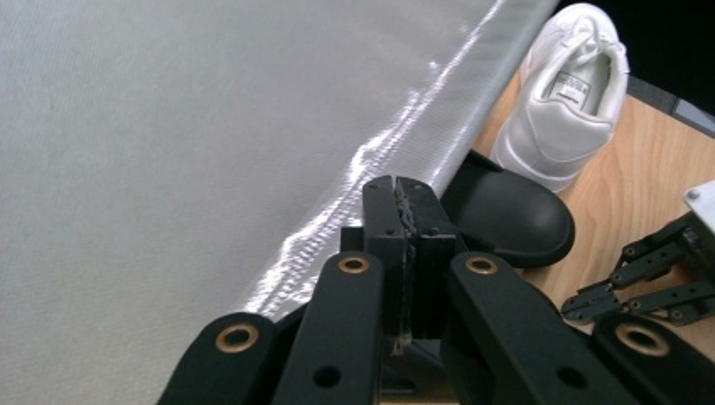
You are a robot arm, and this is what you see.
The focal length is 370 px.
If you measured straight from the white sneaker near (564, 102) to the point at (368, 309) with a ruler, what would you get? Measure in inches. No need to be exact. 12 in
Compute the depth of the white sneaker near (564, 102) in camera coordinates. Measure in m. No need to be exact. 0.29 m
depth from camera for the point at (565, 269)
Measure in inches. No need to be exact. 13 in
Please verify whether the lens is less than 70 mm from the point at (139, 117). no
